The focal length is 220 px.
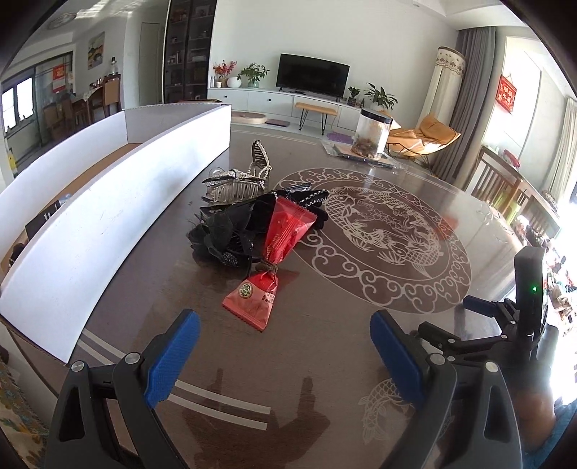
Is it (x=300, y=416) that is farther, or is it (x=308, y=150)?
(x=308, y=150)

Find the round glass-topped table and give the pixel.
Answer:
(324, 361)

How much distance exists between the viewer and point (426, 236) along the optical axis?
1.052ft

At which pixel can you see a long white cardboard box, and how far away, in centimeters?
(108, 202), 16.1 centimeters

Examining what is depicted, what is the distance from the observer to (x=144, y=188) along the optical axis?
214 mm

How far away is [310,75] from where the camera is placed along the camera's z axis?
216.6 cm

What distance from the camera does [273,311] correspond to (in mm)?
197

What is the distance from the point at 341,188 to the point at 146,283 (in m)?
0.337

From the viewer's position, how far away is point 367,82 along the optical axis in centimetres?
207.3

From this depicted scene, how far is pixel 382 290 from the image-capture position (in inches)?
9.07

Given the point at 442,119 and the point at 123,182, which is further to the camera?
the point at 442,119

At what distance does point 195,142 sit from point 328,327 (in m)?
0.317

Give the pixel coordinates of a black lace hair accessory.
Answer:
[216, 238]

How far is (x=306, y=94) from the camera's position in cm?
239.1

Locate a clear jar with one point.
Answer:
(371, 134)

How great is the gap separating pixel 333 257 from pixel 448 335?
0.156 meters

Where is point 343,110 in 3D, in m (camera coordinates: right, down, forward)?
(0.772, -1.752, 2.311)

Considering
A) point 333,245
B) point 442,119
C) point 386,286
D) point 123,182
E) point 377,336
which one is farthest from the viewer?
point 442,119

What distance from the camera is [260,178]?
0.282 metres

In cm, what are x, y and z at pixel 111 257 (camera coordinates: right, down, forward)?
(-17.7, 0.8, 18.2)

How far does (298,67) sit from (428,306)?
3.049 m
